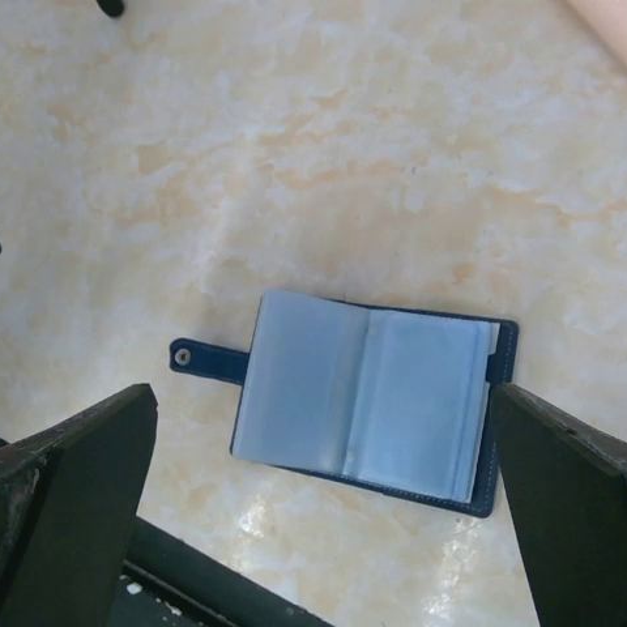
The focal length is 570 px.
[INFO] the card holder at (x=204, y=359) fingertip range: 21 cm.
